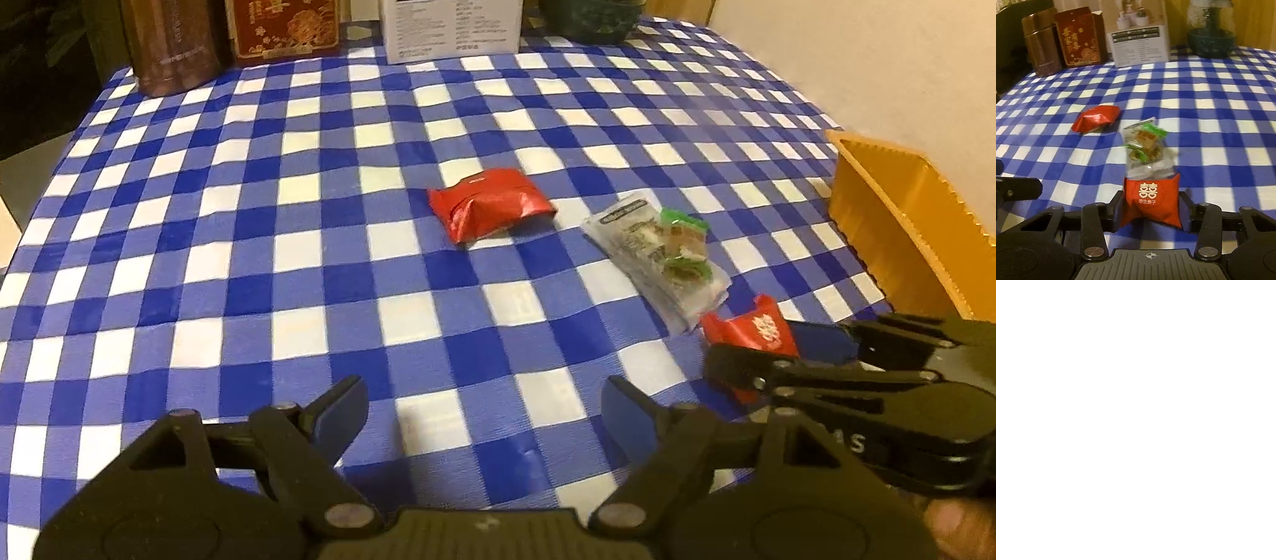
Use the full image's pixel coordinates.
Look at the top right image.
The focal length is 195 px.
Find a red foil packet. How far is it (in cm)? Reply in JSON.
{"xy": [1097, 118], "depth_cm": 25.9}
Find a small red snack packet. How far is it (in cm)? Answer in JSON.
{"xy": [1151, 200], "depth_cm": 12.9}
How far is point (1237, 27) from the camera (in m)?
0.45
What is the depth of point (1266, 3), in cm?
37.1
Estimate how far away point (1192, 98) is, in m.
0.30
